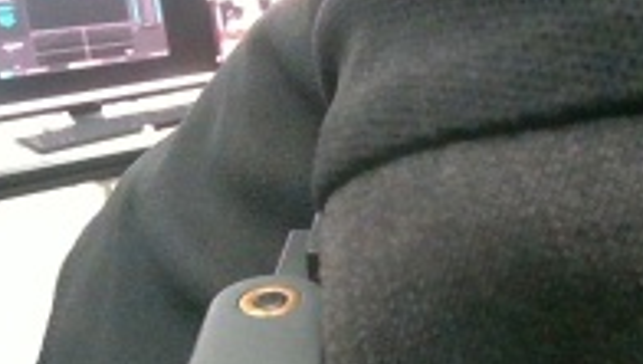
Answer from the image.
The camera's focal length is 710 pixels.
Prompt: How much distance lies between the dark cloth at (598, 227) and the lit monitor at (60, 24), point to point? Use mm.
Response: It's about 1803 millimeters.

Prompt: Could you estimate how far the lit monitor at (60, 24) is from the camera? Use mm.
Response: Depth: 1719 millimeters.

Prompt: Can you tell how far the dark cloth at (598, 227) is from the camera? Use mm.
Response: Its depth is about 51 millimeters.

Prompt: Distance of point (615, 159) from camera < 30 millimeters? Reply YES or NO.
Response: NO

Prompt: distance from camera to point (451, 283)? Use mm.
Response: Its depth is about 57 millimeters.

